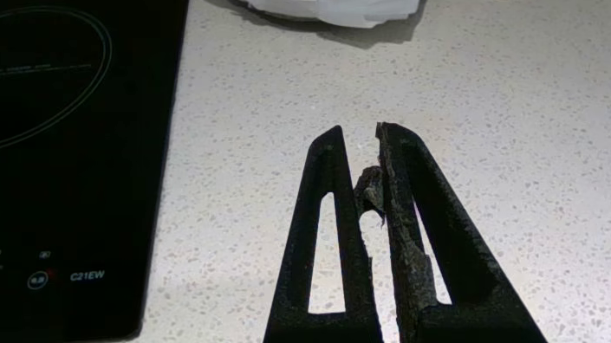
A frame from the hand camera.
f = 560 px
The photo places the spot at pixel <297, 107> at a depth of 42.6cm.
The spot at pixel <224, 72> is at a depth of 46.1cm.
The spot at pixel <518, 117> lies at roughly 39.7cm from the camera.
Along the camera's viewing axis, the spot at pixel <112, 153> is 41.2cm out.
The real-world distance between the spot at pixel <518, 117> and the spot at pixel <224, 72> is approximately 23.4cm.
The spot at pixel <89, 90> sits 45.9cm from the camera.
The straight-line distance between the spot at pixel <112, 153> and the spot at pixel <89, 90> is 7.9cm.
